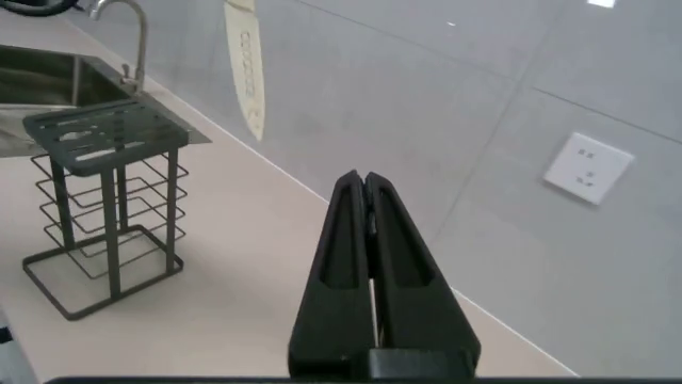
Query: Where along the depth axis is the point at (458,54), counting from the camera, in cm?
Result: 60.7 cm
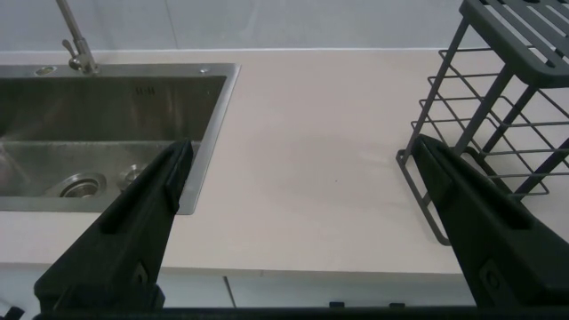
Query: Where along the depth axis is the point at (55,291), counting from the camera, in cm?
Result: 6.3 cm
